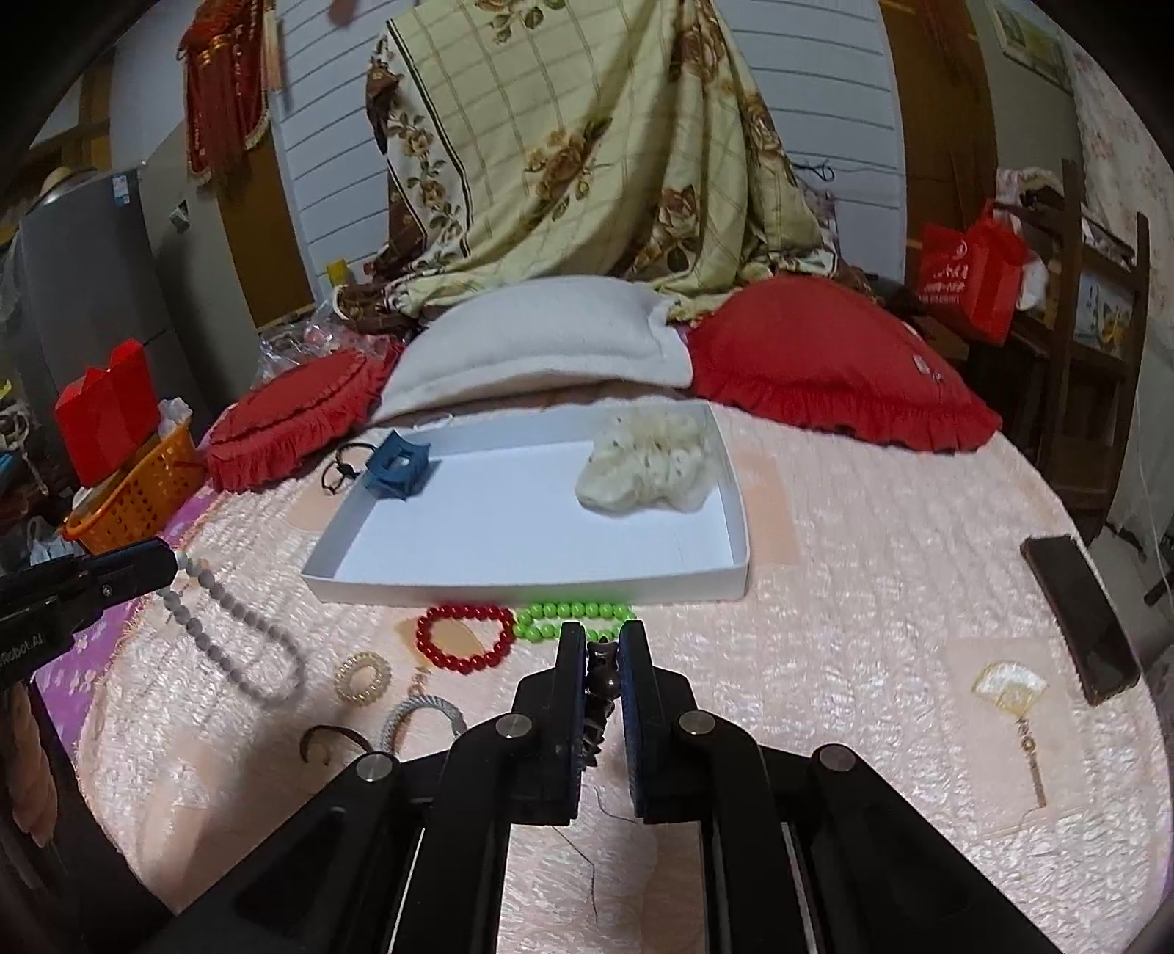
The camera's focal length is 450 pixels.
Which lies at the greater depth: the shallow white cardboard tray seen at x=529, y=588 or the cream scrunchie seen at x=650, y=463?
It's the cream scrunchie.
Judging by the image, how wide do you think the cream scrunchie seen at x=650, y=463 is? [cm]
My estimate is 11.9 cm.
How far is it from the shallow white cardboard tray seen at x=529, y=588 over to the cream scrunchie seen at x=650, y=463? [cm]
They're about 13.9 cm apart.
